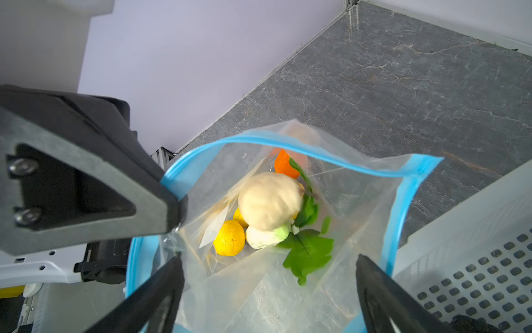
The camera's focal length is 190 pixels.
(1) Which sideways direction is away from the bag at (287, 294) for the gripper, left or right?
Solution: left
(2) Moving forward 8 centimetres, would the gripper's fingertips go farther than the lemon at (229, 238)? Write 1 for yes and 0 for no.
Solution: 0
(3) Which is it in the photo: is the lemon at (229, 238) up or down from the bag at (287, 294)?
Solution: up
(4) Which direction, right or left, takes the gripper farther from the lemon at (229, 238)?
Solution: right
